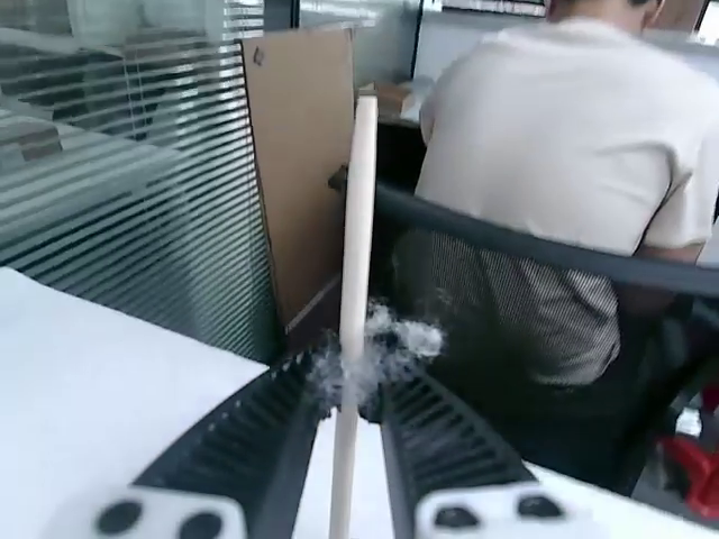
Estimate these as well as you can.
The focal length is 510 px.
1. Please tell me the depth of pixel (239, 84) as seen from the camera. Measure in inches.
~44 inches
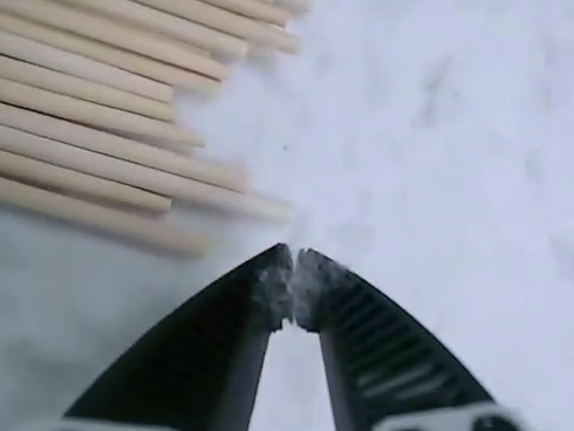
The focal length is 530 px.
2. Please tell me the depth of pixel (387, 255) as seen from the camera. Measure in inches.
~6 inches
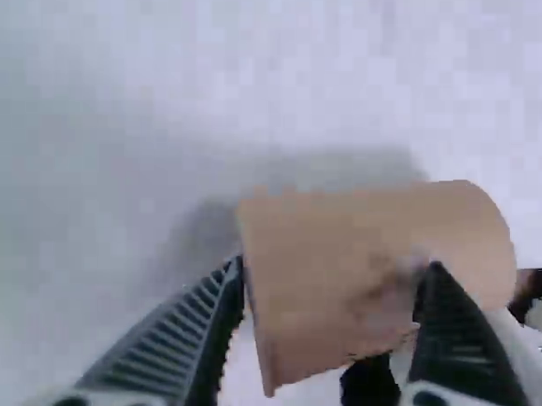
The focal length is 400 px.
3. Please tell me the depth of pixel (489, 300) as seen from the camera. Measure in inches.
~5 inches
